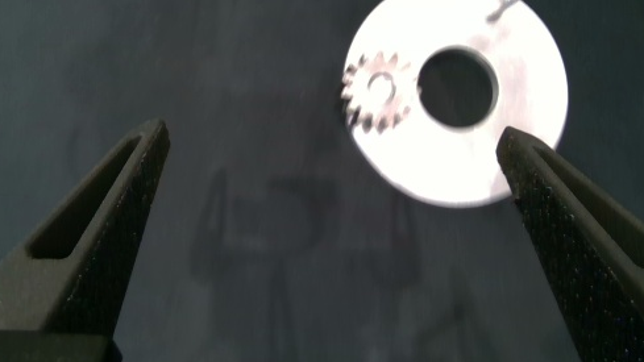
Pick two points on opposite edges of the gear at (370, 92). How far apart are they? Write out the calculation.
Real span ~ 4.2 cm
Edge pixels: (341, 92), (416, 92)
Apparent span = 416 - 341 = 75 px
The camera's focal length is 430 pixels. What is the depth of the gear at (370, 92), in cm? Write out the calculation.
Depth = focal length * real span / apparent span = 430 * 4.2 / 75 = 24.1 cm
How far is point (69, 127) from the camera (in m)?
0.248
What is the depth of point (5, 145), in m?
0.245
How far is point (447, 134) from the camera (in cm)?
25.9
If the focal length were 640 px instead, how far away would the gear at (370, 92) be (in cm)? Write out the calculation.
Depth = focal length * real span / apparent span = 640 * 4.2 / 75 = 35.8 cm
